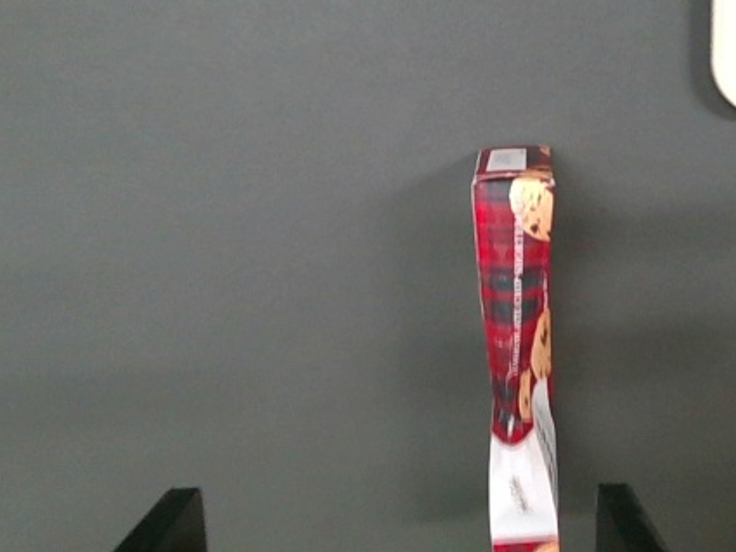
range to the red cookie box located at column 520, row 353 (inches) = 13.2
estimated 3D distance, the red cookie box located at column 520, row 353 to the spot at column 366, row 75 (inches) = 7.2
closer to viewer the spot at column 518, row 362 vs the spot at column 52, row 307 = spot at column 518, row 362
camera range to the spot at column 101, row 507 (inches) = 20.5
closest to lens, the spot at column 366, row 75 or the spot at column 454, row 478 = spot at column 366, row 75
the spot at column 52, row 307 → the spot at column 454, row 478 length (inches) = 11.6
